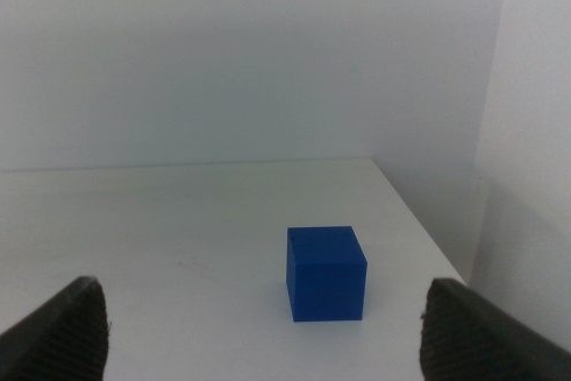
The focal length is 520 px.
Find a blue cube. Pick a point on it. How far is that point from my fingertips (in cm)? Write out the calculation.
Where the fingertips would meet: pixel (264, 316), depth ≈ 11.9 cm
Blue cube: pixel (326, 260), depth ≈ 36.5 cm
Forward = object depth - fingertip depth = 36.5 - 11.9 = 24.6 cm
Right of the fingertips ≈ 5.8 cm
Down from the fingertips ≈ 2.8 cm
Distance = √(forward² + right² + down²) = √(24.6² + 5.8² + 2.8²) = 25.4 cm
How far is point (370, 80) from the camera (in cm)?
63.3
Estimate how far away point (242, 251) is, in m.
0.48
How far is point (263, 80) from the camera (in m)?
0.63
